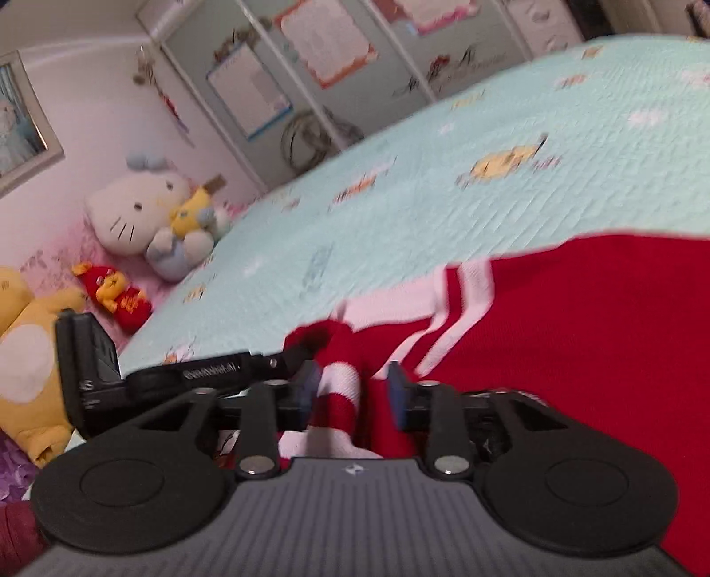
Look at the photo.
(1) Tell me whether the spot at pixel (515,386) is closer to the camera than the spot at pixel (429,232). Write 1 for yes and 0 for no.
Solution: 1
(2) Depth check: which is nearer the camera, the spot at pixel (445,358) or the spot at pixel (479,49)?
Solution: the spot at pixel (445,358)
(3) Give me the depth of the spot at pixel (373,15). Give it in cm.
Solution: 146.8 cm
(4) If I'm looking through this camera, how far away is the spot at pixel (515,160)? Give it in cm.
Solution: 34.3 cm
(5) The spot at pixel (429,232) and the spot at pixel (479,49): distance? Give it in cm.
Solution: 192.8 cm
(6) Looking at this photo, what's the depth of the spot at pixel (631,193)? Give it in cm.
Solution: 18.5 cm
